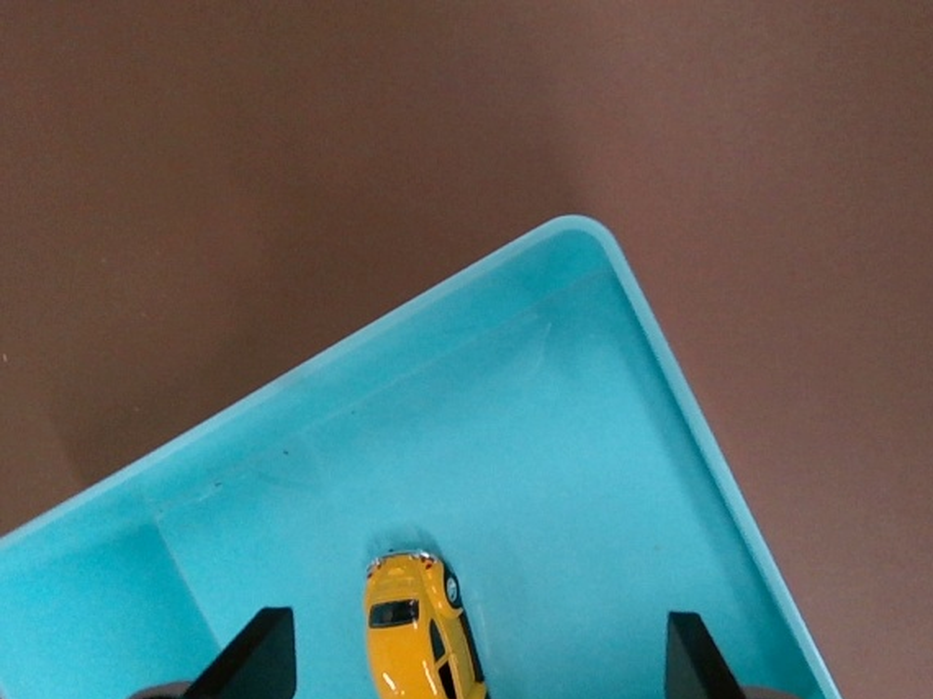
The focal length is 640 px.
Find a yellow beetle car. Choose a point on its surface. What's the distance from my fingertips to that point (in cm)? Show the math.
Where the fingertips would meet: at (486, 626), depth ≈ 16.4 cm
Yellow beetle car: at (423, 662), depth ≈ 29.8 cm
Forward = object depth − fingertip depth = 29.8 − 16.4 = 13.4 cm
Right of the fingertips ≈ -3.9 cm
Down from the fingertips ≈ 6.6 cm
Straight-line distance = √(forward² + right² + down²) = √(13.4² + (-3.9)² + 6.6²) = 15.4 cm
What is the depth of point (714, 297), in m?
0.271
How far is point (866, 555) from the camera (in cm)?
27.4
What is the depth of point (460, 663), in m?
0.312
